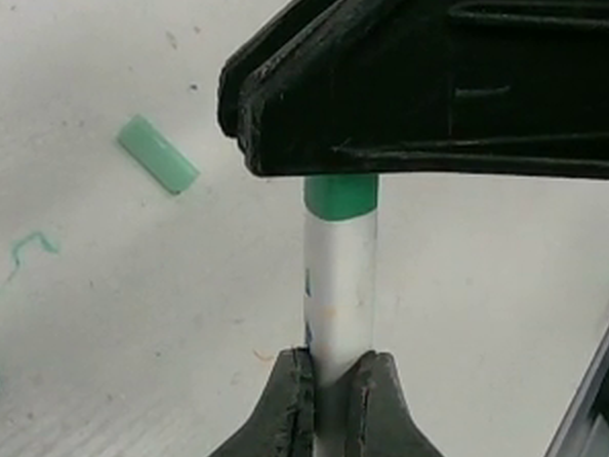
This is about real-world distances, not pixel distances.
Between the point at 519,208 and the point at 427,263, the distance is 100 mm.
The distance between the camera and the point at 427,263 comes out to 389 mm.
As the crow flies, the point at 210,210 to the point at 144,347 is 62 mm.
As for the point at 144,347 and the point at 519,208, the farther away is the point at 519,208.
